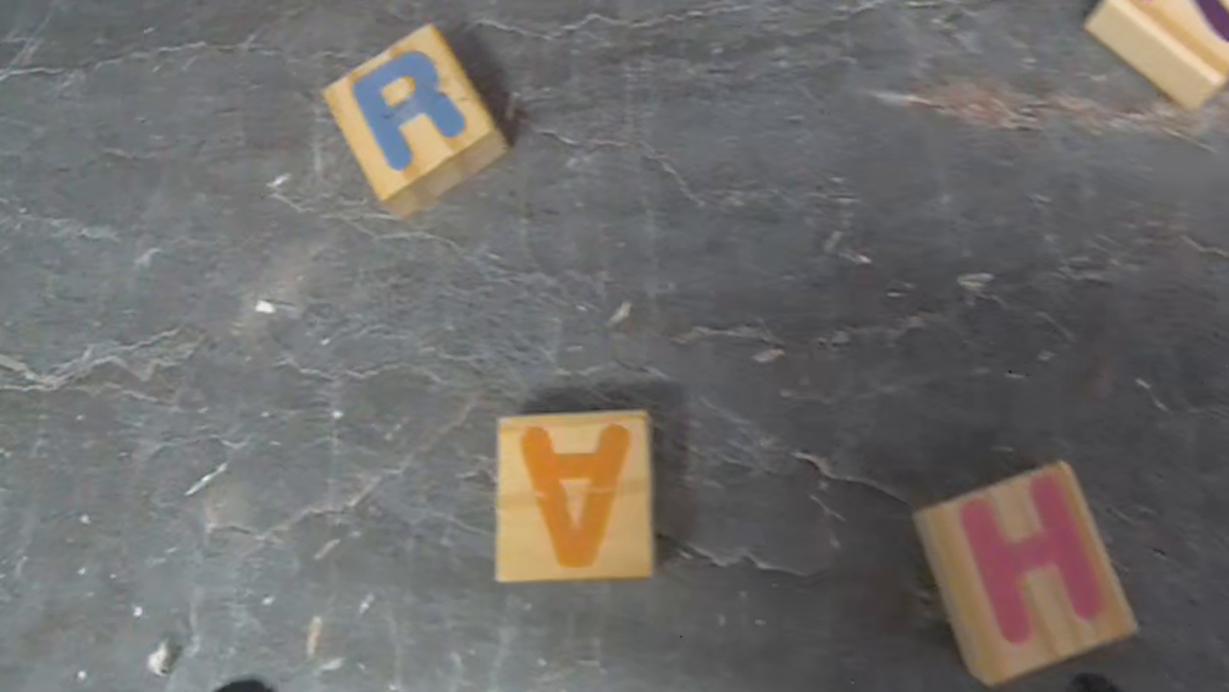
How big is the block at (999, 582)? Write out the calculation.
Actual size ~ 3.2 cm
Edge pixels: (942, 604), (1102, 544)
Size in pixels = sqrt((1102 - 942)**2 + (604 - 544)**2) = 171 px
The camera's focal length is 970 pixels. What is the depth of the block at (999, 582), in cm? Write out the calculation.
Depth = focal length * actual size / size in pixels = 970 * 3.2 / 171 = 18.2 cm
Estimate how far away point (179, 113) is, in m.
0.236
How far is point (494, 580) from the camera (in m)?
0.200
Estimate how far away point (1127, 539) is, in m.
0.195
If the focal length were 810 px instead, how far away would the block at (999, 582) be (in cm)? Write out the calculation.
Depth = focal length * actual size / size in pixels = 810 * 3.2 / 171 = 15.2 cm
